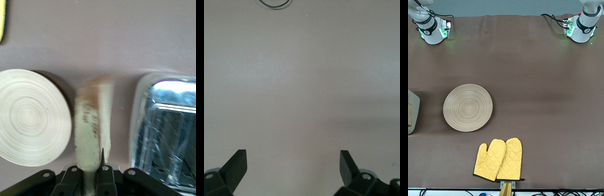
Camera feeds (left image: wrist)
(1) From the camera, how far is the plate @ (23, 116)?
Solution: 504 millimeters.
(2) From the camera, how far is the toaster @ (184, 131)?
Solution: 260 millimeters.
(3) From the camera, how far is pixel (81, 169)?
Solution: 118 millimeters.
(4) From the camera, how far is the toast @ (92, 131)?
Solution: 117 millimeters.
(5) From the camera, how far is pixel (82, 168)?
Solution: 118 millimeters.
(6) From the camera, how far is pixel (98, 112)?
Solution: 116 millimeters.
